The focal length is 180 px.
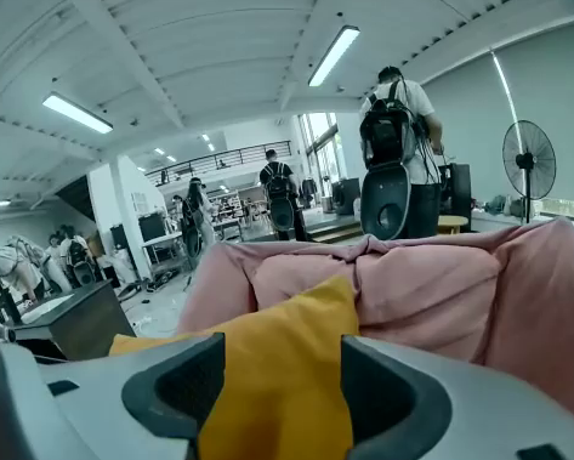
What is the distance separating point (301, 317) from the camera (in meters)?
0.173

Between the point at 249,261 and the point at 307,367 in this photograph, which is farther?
the point at 249,261

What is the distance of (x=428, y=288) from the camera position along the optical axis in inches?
7.09

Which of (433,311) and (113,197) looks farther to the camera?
(113,197)

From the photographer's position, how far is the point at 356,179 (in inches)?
167.20

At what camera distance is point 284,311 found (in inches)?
7.38

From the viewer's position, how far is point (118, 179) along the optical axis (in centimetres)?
269.6

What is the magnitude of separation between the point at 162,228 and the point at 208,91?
2640mm

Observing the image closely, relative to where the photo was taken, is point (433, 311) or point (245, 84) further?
point (245, 84)

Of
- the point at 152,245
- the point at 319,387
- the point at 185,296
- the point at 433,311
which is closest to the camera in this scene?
the point at 319,387

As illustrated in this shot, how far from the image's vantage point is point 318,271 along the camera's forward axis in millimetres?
258

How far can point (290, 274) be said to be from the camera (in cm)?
27.6

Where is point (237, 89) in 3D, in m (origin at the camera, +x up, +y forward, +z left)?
(2.351, 2.596, 0.790)

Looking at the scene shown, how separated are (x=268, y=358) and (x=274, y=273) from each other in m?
0.159

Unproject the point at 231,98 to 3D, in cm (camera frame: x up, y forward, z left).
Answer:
(235.9, 283.7, 96.1)

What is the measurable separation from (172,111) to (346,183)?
149.56 inches

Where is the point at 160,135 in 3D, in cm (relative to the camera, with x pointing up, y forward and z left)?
(181.9, 281.3, 231.8)

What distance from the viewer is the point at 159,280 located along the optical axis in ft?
8.861

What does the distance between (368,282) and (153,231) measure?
4069 mm

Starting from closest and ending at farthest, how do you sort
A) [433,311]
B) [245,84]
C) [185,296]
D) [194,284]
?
[433,311] → [194,284] → [185,296] → [245,84]

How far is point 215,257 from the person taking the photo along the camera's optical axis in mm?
349

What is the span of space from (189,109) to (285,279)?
3.732 m

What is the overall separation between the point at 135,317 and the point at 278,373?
2635 mm
